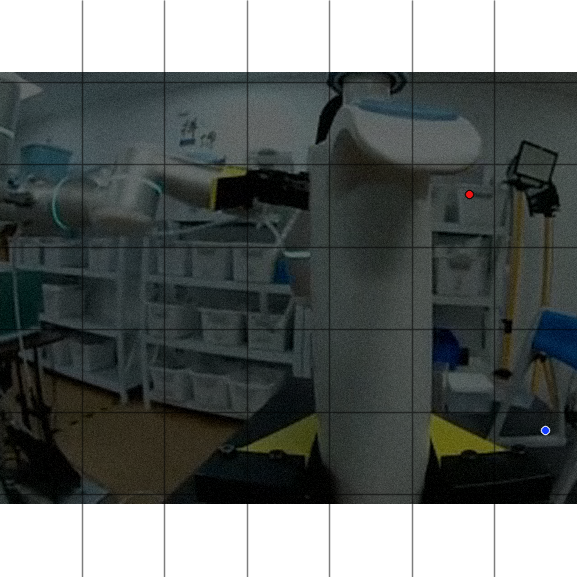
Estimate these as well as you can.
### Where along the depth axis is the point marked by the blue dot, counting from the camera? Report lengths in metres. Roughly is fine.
0.6 m

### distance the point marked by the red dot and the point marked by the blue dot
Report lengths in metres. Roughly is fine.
1.7 m

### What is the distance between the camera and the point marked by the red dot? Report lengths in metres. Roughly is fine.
2.0 m

